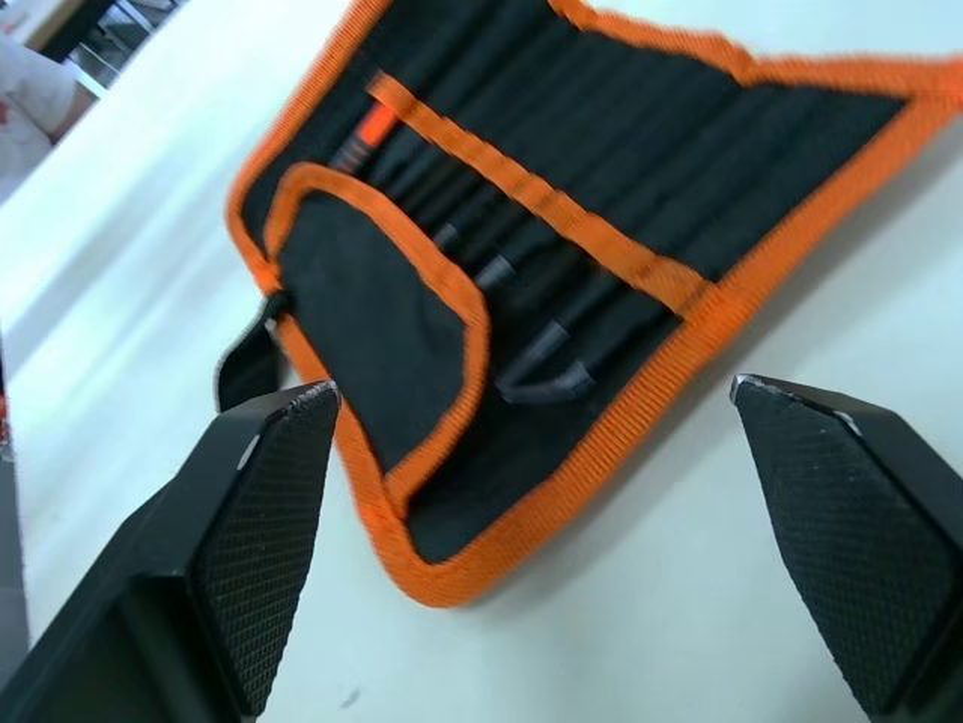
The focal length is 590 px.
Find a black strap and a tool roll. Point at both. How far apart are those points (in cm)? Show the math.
Black strap: at (252, 368), depth ≈ 21.7 cm
Tool roll: at (513, 214), depth ≈ 18.0 cm
Offset in the image plane ≈ 10.7 cm
Depth offset = 21.7 - 18.0 = 3.7 cm
Distance = sqrt(offset in the image plane^2 + depth offset^2) = sqrt(10.7^2 + 3.7^2) = 11.3 cm
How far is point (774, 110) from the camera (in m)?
0.143
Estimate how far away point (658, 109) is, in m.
0.167
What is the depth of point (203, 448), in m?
0.069
